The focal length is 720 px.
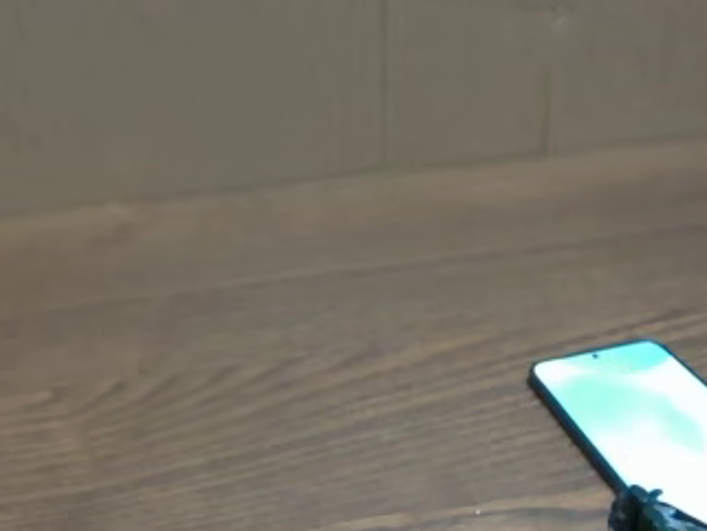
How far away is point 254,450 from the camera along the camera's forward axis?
33.9 cm

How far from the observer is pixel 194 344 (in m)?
0.41

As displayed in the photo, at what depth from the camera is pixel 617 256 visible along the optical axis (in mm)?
494

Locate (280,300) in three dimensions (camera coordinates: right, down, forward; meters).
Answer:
(-0.047, 0.022, 0.454)

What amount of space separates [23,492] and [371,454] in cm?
16.3

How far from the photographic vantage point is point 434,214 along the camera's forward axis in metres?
0.56

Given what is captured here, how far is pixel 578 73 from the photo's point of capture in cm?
63.0

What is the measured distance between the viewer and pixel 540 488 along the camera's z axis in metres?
0.32

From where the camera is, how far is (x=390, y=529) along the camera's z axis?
0.977 ft

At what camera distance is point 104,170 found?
58.0cm

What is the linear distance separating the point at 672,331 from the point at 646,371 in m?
0.06

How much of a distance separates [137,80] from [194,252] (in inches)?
5.99

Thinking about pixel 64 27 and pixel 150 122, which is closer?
pixel 64 27

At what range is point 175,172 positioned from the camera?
0.59 meters

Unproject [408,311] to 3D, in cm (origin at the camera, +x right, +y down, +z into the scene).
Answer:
(3.2, 2.8, 44.1)

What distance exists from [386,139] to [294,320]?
24.1 cm

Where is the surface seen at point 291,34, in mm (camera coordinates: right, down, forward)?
(-50, -182, 563)

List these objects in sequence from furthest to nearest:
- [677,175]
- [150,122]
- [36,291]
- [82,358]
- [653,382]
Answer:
1. [677,175]
2. [150,122]
3. [36,291]
4. [82,358]
5. [653,382]

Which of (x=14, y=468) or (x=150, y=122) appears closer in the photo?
(x=14, y=468)

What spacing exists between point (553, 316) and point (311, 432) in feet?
0.55

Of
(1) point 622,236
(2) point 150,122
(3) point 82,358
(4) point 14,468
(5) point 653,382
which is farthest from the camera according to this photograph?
(2) point 150,122

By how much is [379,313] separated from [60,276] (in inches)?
9.06
